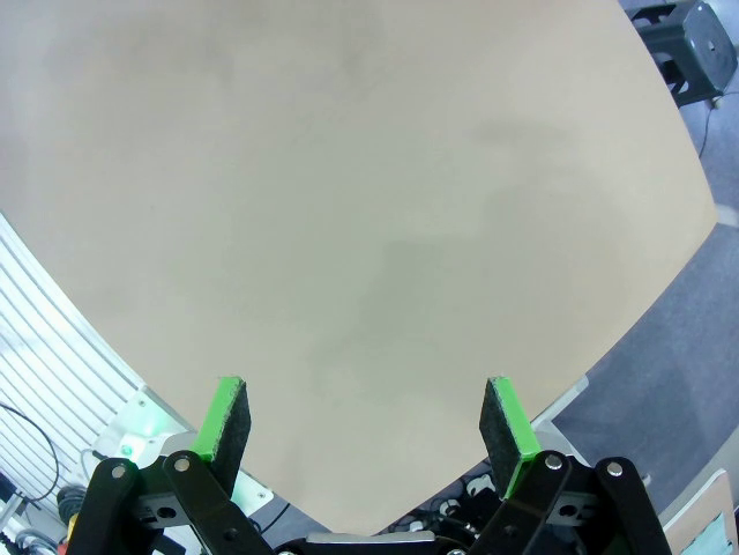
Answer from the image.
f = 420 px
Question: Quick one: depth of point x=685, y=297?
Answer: 1.47 m.

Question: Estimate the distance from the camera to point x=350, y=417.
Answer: 0.38 m.

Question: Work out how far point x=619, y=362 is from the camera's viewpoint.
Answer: 1.48 m.

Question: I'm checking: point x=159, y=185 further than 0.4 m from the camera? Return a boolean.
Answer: False

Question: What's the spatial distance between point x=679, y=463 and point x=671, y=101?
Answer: 2.36 m.

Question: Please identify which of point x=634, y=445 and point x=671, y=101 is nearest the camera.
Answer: Point x=671, y=101.

